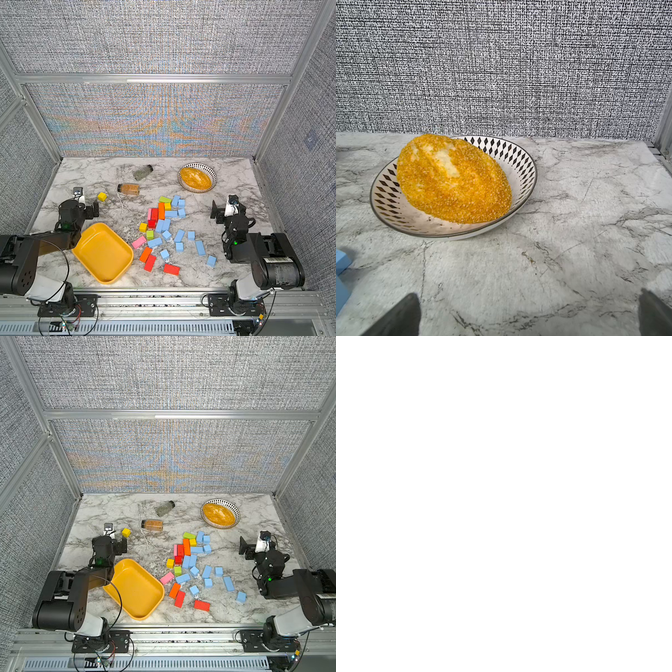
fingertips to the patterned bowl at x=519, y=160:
25.4 centimetres.
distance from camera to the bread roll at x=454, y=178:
24.1 centimetres.
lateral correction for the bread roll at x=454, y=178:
Left: 8.4 centimetres.
